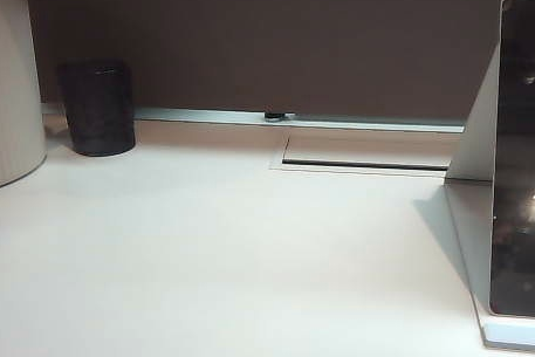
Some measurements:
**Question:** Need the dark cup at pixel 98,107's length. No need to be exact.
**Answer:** 111 mm.

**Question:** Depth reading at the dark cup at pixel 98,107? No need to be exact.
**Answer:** 615 mm.

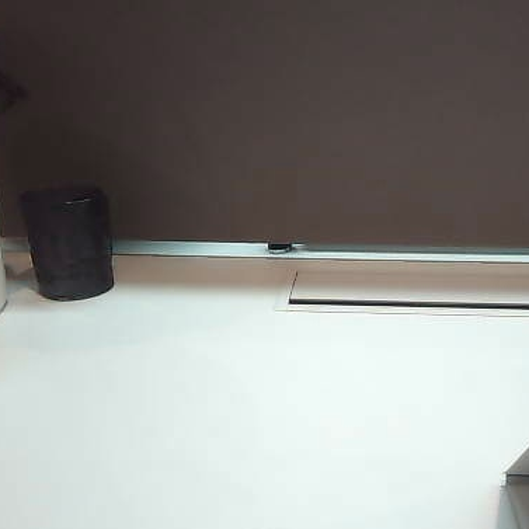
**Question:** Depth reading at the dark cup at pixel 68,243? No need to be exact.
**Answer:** 622 mm.

